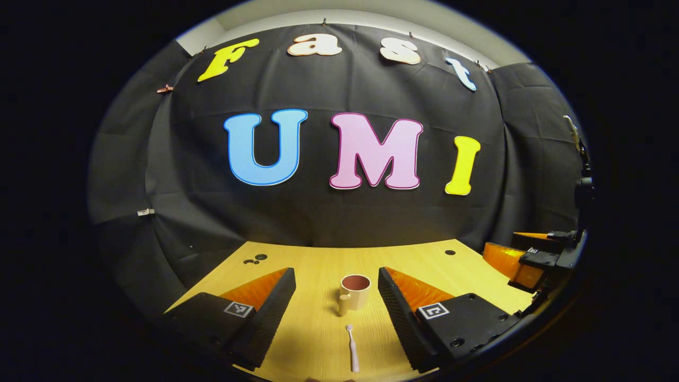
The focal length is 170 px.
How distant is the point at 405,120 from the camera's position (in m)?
0.54

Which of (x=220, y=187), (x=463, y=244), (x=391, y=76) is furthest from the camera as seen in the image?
(x=463, y=244)

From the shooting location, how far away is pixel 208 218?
1.886 feet

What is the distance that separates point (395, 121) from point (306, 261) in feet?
2.26

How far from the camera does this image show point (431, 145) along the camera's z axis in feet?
1.89

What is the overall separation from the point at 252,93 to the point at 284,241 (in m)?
0.71

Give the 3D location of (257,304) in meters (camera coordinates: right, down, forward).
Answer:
(-0.053, 0.080, 0.079)

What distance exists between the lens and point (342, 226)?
2.242 feet

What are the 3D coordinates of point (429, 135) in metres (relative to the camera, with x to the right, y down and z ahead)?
(0.358, -0.269, 0.563)

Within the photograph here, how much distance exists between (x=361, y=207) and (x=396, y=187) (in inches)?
6.42

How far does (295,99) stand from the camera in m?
0.49

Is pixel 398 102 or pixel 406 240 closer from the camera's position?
pixel 398 102

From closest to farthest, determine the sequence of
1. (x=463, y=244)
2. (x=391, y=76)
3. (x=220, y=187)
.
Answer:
(x=391, y=76) → (x=220, y=187) → (x=463, y=244)

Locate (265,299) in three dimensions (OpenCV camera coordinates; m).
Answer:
(-0.049, 0.078, 0.086)

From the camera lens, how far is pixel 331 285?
1.549 feet

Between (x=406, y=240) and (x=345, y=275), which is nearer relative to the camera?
(x=345, y=275)

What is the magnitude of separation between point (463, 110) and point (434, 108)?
17.6 centimetres

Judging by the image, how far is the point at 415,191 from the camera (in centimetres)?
63.7

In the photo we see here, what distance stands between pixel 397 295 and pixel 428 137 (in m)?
0.66

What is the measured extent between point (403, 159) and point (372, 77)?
381 millimetres

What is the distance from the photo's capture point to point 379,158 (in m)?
0.59

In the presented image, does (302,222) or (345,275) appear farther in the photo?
(302,222)

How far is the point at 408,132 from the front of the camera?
1.828 ft
